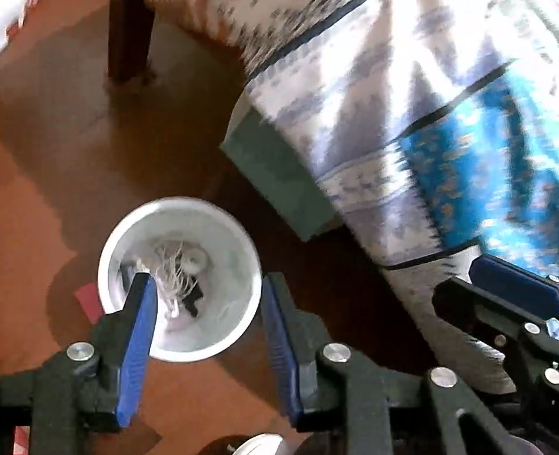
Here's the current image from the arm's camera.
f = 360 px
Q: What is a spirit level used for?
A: A spirit level is used to check whether a surface is perfectly horizontal or vertical.
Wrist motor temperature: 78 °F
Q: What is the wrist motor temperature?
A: The wrist motor temperature is 78 °F.
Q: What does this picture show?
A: A gripper with two dark fingers is above a round white bin with some items in it, on a reddish-brown floor beside patterned fabric.
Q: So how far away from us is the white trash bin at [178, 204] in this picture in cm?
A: 39.3 cm from the camera.
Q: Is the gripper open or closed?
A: The gripper is open.
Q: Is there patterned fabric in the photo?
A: Yes, there is.
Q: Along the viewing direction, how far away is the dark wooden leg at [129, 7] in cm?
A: I'd estimate 38.1 cm.
